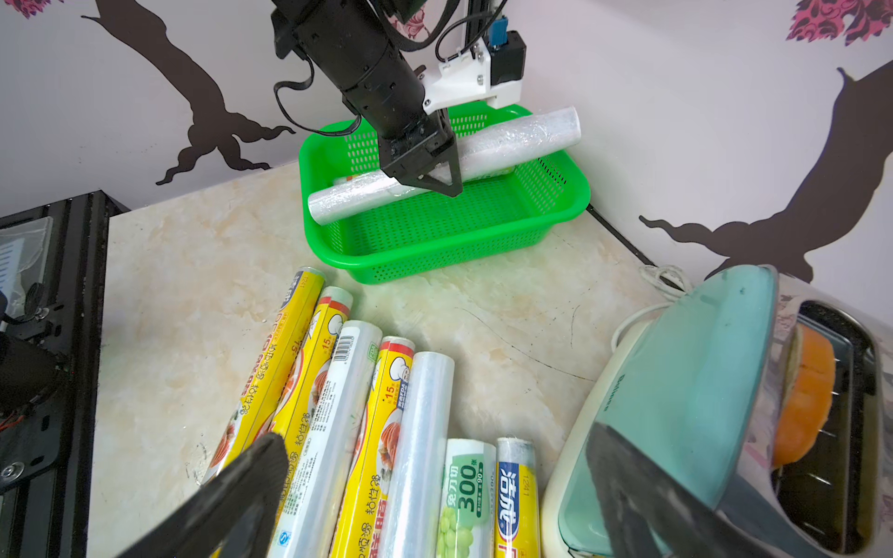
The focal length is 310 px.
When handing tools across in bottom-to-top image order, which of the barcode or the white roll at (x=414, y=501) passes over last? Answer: The barcode.
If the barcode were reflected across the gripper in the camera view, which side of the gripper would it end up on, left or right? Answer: Right.
